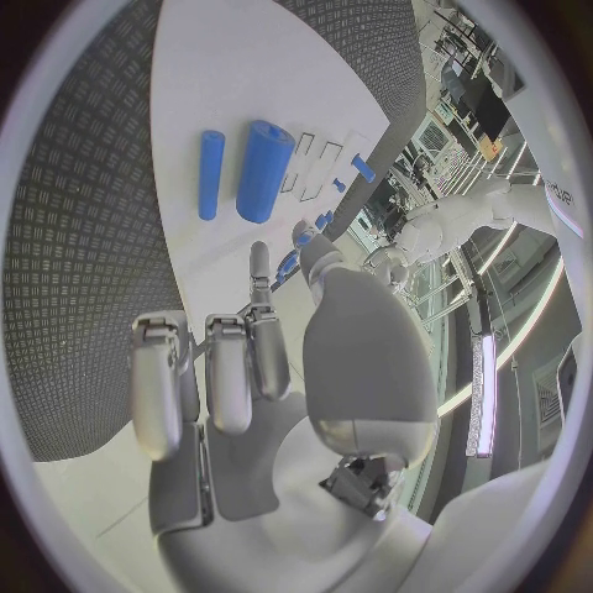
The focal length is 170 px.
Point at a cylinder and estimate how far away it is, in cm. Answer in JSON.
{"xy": [268, 151], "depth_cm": 9.4}
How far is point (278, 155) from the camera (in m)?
0.097
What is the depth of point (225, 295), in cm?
26.3
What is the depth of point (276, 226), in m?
0.235
